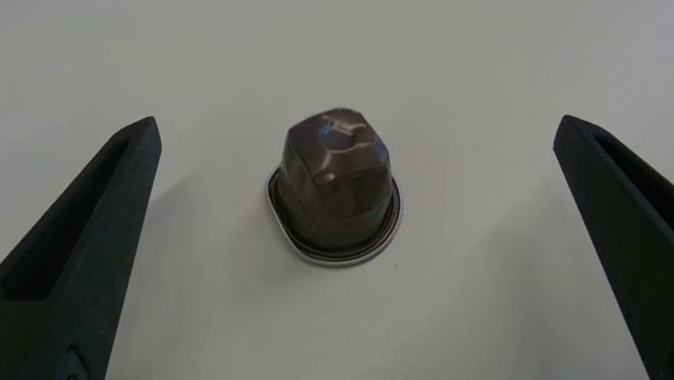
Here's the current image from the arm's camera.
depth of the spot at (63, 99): 17 centimeters
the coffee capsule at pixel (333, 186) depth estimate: 12 centimeters
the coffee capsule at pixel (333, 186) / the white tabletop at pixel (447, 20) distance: 11 centimeters
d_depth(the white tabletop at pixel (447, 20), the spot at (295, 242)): 5 centimeters
